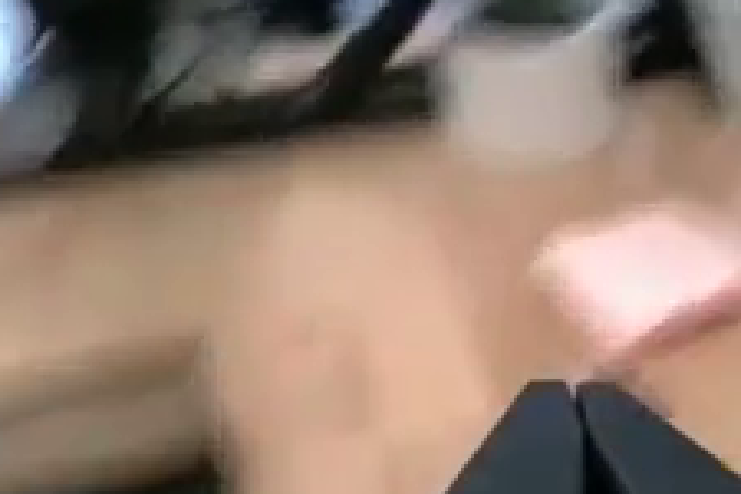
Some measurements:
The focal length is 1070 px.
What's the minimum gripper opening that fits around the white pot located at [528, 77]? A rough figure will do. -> 10 cm
